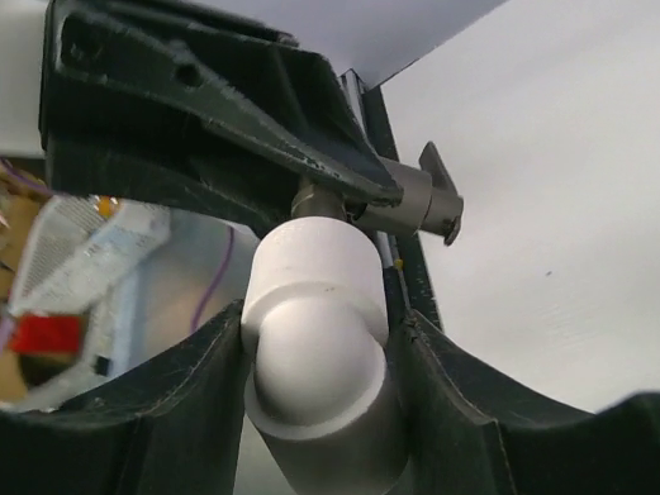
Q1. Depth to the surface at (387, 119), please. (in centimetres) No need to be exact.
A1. around 63 centimeters

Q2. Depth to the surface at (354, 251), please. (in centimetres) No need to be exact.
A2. around 13 centimeters

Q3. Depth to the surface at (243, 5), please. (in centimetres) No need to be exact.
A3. around 63 centimeters

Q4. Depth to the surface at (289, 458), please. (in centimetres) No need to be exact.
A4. around 11 centimeters

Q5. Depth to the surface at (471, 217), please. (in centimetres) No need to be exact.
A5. around 48 centimeters

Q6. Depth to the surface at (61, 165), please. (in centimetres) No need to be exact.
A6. around 18 centimeters

